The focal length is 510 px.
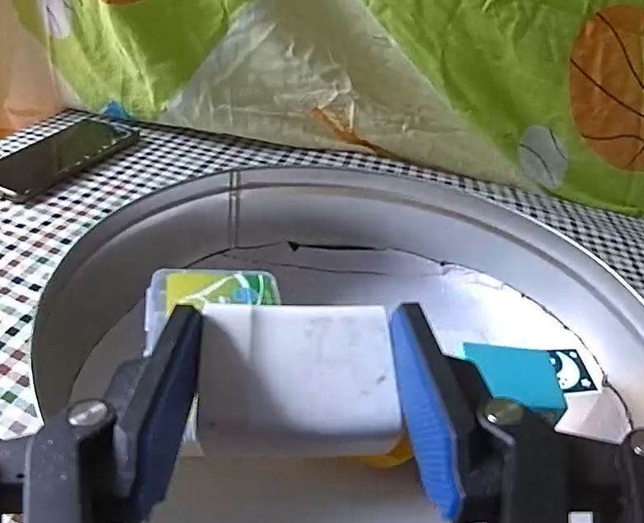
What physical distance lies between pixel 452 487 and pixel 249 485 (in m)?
0.131

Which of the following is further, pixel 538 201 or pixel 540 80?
pixel 538 201

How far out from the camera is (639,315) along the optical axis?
0.701ft

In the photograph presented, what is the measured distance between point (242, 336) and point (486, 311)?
0.693ft

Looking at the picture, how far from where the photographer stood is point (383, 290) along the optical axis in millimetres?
301

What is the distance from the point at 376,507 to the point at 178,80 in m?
0.399

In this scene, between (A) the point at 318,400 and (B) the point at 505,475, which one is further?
(A) the point at 318,400

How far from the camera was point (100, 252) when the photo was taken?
0.215 meters

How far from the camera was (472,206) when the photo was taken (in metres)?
0.288

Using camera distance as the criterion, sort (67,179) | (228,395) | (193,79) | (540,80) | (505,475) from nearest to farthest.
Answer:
(505,475) < (228,395) < (67,179) < (540,80) < (193,79)

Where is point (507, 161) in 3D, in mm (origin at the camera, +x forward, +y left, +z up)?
(473, -187, 95)

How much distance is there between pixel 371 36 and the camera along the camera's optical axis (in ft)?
1.368

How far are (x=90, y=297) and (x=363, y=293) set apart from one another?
0.506 ft

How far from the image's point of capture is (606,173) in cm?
45.2

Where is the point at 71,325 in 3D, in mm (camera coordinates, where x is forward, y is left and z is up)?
(195, 105, -30)

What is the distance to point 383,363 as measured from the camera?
11.6 cm

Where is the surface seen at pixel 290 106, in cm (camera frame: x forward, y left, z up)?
(46.1, 2.9, 14.7)

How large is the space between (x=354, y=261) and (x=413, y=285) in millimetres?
40

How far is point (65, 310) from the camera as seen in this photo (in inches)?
7.38

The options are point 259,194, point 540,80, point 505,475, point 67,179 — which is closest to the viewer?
point 505,475

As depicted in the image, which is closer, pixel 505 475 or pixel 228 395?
pixel 505 475

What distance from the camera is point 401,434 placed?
110 mm

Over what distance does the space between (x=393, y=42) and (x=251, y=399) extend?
388 mm
